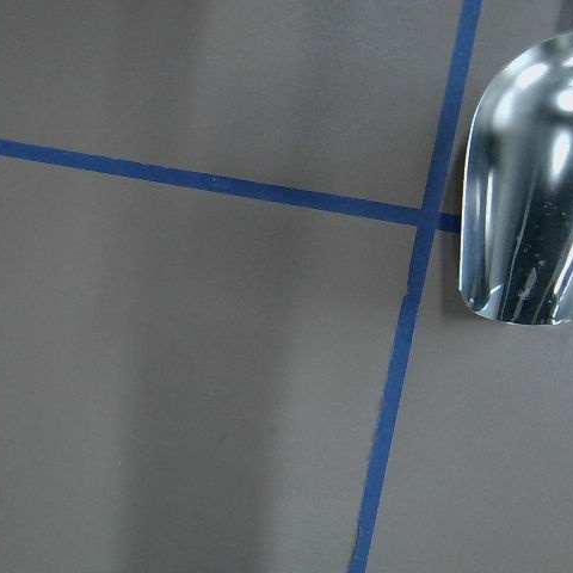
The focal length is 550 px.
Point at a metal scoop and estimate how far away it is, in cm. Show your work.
Pixel: (538, 226)
Opposite edges: (538, 44), (538, 324)
Apparent size = 324 - 44 = 280 px
Actual size ≈ 14.1 cm
Distance = focal length * actual size / apparent size = 550 * 14.1 / 280 = 27.7 cm
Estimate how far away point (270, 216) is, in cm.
32.6
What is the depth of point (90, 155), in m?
0.340
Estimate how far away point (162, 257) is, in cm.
33.5
